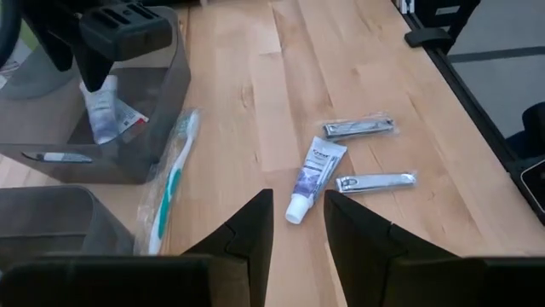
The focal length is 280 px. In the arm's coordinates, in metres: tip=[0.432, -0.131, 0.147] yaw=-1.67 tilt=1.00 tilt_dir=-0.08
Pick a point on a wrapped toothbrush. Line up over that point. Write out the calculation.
Wrapped toothbrush: at (170, 184)
Spot straight below the gripper: (294, 287)
Offset right in the image ~ -0.120 m
Offset up in the image ~ 0.093 m
Image right, in the arm's axes = (cos(yaw), sin(yaw)) = (cos(-1.67), sin(-1.67)) = (-0.099, -0.995)
Image up, in the arm's axes = (-sin(yaw), cos(yaw)) = (0.995, -0.099)
Move = offset right * image right + offset up * image up = -0.120 * (-0.099, -0.995) + 0.093 * (0.995, -0.099) = (0.104, 0.110) m
New position = tip + move = (0.432, -0.131) + (0.104, 0.110) = (0.536, -0.021) m
Length of the move = sqrt(0.104**2 + 0.110**2) = 0.151 m
Lined up before the move (within 0.02 m)? 0.151 >= 0.02, so no
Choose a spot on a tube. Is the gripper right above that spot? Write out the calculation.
Tube: at (312, 174)
Spot straight below the gripper: (294, 287)
Offset right in the image ~ 0.021 m
Offset up in the image ~ 0.095 m
Image right, in the arm's axes = (cos(yaw), sin(yaw)) = (cos(-1.67), sin(-1.67)) = (-0.099, -0.995)
Image up, in the arm's axes = (-sin(yaw), cos(yaw)) = (0.995, -0.099)
Move = offset right * image right + offset up * image up = 0.021 * (-0.099, -0.995) + 0.095 * (0.995, -0.099) = (0.092, -0.030) m
New position = tip + move = (0.432, -0.131) + (0.092, -0.030) = (0.524, -0.161) m
Length of the move = sqrt(0.092**2 + (-0.030)**2) = 0.097 m
Lined up (within 0.02 m)? 0.097 >= 0.02, so no
